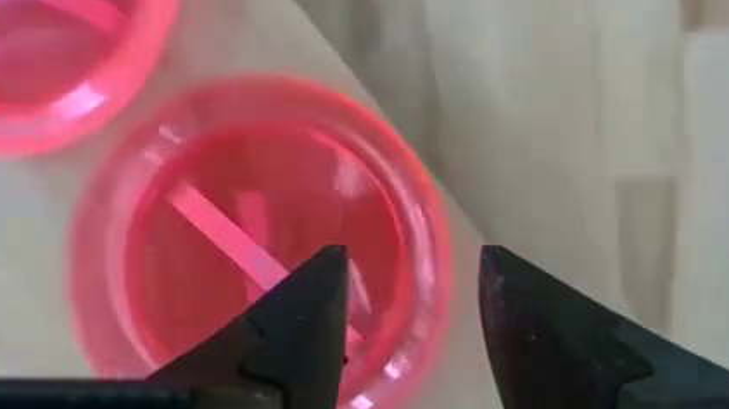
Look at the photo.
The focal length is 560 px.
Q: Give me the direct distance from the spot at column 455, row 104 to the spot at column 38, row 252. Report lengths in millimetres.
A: 229 mm
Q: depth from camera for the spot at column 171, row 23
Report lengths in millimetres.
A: 252 mm
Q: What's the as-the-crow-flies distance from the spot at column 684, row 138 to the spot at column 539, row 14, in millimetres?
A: 97 mm
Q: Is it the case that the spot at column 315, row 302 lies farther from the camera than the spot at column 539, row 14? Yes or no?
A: no
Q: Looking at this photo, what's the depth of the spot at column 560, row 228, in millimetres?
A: 285 mm
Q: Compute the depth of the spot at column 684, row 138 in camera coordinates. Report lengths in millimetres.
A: 280 mm
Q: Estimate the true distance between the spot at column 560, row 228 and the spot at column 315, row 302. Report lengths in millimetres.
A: 232 mm
